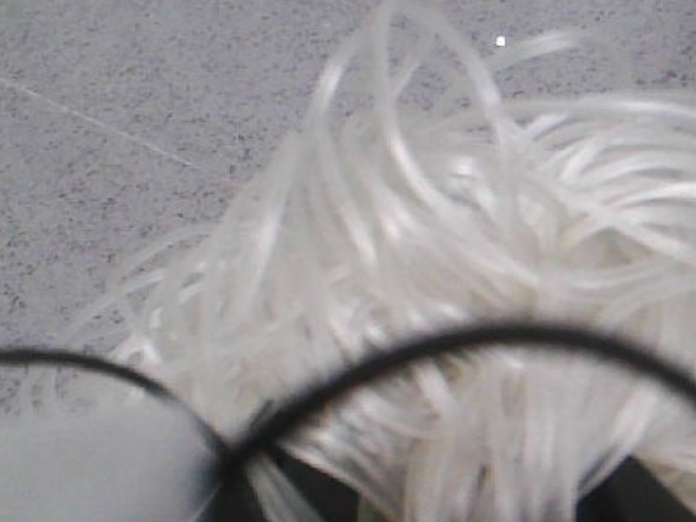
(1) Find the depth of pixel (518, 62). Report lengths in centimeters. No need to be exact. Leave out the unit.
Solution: 34
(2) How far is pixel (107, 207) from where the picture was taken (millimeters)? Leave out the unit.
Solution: 330
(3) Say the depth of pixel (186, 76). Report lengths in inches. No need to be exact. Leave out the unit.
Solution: 15
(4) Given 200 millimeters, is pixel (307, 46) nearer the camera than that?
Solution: no
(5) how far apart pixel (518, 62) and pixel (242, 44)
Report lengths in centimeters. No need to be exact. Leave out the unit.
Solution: 12
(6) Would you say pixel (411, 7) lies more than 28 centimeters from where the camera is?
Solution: yes
